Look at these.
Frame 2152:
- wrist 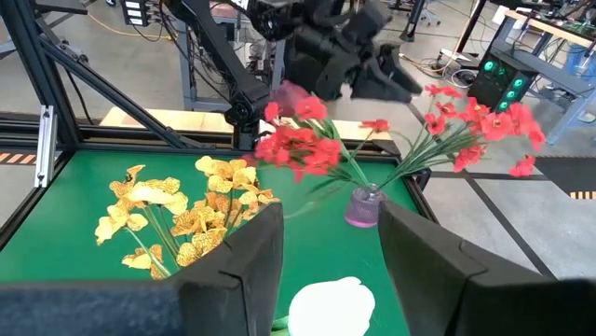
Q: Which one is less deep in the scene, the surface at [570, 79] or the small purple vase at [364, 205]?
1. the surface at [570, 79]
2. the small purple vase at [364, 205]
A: 2.
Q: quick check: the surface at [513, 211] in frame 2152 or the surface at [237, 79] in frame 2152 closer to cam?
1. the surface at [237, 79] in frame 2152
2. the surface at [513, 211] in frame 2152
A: 1.
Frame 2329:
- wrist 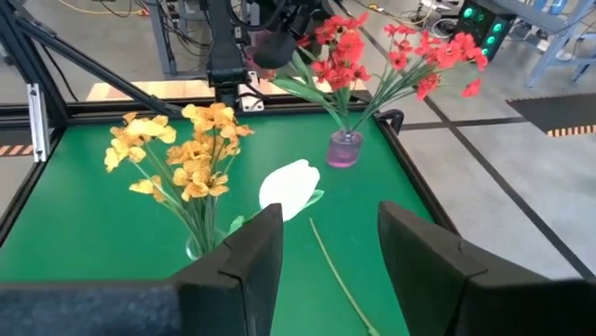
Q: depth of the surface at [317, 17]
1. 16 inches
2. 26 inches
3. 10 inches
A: 1.
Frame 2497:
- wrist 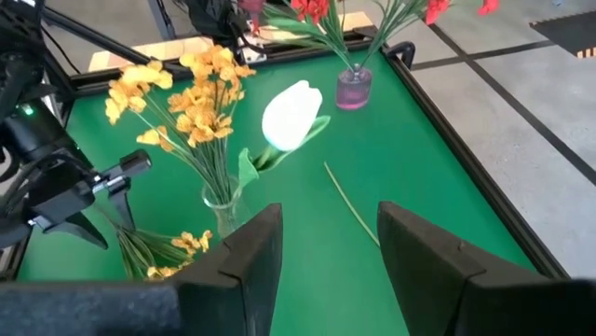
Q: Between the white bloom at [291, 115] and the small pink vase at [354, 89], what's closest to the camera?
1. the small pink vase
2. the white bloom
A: 2.
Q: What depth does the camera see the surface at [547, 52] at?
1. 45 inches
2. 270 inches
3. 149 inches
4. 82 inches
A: 4.
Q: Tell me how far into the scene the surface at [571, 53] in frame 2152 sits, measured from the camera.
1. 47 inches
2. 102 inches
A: 2.
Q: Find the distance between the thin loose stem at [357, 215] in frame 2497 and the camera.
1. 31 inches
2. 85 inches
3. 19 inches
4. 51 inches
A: 3.
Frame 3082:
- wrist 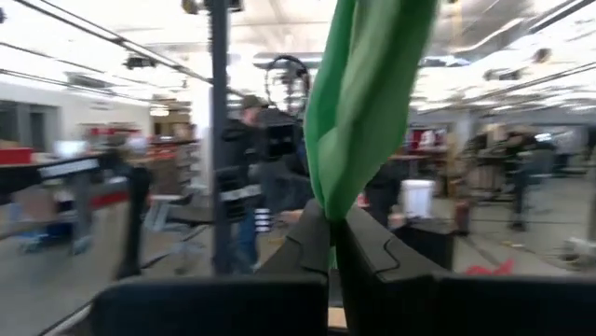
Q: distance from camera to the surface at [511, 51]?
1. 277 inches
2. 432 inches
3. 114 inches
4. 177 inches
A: 4.
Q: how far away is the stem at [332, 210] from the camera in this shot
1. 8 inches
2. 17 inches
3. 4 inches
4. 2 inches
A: 3.
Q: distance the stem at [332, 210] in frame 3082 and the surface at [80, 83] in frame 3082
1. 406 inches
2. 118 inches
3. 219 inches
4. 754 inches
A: 3.
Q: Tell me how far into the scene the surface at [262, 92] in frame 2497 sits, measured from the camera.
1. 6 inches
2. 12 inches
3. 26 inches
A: 3.
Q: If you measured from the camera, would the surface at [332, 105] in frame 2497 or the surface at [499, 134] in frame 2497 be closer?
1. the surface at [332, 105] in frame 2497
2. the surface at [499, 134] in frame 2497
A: 1.
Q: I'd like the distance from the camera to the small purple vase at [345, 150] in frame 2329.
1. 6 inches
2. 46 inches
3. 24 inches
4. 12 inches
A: 3.
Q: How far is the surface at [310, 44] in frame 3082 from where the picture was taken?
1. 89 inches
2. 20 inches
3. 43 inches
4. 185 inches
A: 4.
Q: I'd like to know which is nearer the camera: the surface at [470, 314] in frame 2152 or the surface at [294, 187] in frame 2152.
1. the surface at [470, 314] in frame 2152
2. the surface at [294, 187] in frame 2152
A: 1.
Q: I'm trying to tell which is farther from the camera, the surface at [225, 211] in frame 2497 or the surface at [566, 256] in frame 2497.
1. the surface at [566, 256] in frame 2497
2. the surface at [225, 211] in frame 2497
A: 1.
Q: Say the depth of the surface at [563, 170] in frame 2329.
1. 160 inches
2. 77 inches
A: 2.
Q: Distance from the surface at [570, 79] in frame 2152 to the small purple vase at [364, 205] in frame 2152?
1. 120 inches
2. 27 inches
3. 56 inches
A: 1.
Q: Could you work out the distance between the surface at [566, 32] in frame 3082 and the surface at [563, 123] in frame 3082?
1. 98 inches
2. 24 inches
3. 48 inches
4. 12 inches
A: 3.
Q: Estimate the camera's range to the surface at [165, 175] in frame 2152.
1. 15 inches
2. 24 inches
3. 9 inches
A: 2.
